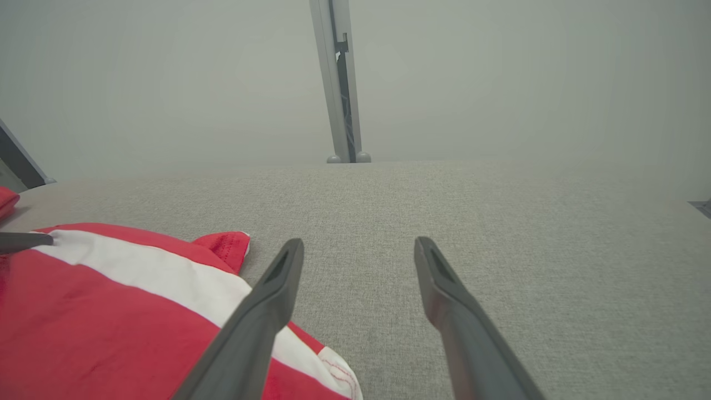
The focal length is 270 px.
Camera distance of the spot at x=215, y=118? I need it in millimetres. 671 millimetres
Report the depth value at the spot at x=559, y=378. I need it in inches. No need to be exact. 6 inches
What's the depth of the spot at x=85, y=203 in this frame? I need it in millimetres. 366 millimetres
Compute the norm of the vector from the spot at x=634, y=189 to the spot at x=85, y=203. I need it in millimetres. 678 millimetres
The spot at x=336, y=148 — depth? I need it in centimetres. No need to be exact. 70 centimetres
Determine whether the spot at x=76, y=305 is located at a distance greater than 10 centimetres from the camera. yes
